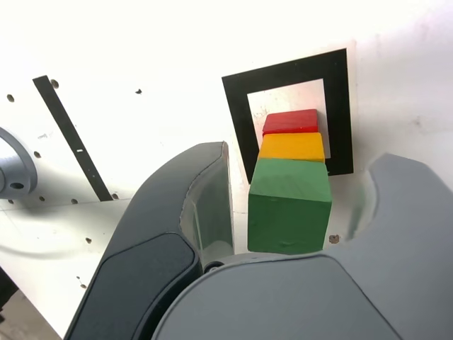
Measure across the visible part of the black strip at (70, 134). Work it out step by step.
Real span ≈ 14.9 cm
Endpoints: (39, 77), (105, 200)
Span in the image = √((105 - 39)² + (200 - 77)²) = 140 px
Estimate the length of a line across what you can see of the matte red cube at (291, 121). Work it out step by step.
Real span ≈ 3.9 cm
Endpoints: (265, 123), (316, 120)
Span in the image = √((316 - 265)² + (123 - 120)²) = 51 px
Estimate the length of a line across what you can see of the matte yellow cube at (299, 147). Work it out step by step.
Real span ≈ 3.9 cm
Endpoints: (261, 147), (323, 147)
Span in the image = 323 - 261 = 62 px
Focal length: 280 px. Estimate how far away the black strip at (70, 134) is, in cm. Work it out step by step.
Distance = focal length · real span / span in the image = 280 · 14.9 / 140 = 29.8 cm
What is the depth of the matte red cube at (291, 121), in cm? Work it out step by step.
Distance = focal length · real span / span in the image = 280 · 3.9 / 51 = 21.4 cm
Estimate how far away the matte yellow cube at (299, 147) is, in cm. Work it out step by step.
Distance = focal length · real span / span in the image = 280 · 3.9 / 62 = 17.6 cm
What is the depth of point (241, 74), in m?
0.227
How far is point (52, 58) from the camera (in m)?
0.258
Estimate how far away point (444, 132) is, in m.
0.214
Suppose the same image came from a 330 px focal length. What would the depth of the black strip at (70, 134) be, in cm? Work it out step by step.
Distance = focal length · real span / span in the image = 330 · 14.9 / 140 = 35.1 cm
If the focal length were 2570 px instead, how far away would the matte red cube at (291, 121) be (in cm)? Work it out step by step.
Distance = focal length · real span / span in the image = 2570 · 3.9 / 51 = 196.5 cm
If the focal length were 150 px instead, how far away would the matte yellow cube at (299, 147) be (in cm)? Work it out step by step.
Distance = focal length · real span / span in the image = 150 · 3.9 / 62 = 9.4 cm
